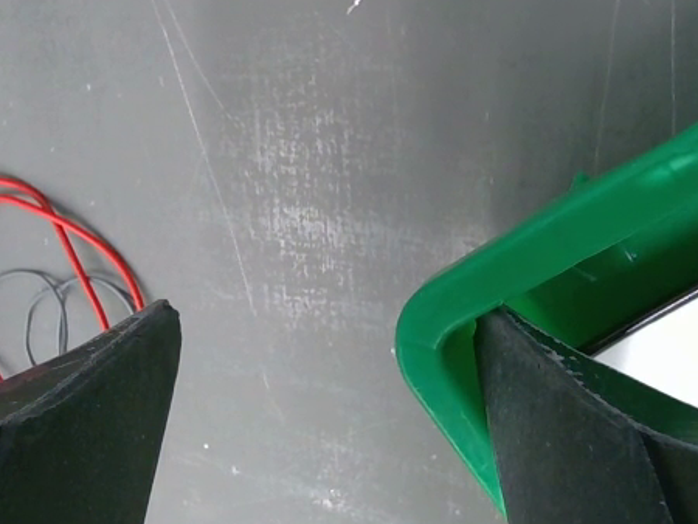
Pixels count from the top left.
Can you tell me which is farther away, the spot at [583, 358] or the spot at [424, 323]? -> spot at [424, 323]
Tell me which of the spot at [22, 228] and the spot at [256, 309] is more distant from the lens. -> spot at [22, 228]
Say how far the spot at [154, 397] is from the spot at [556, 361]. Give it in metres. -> 0.08
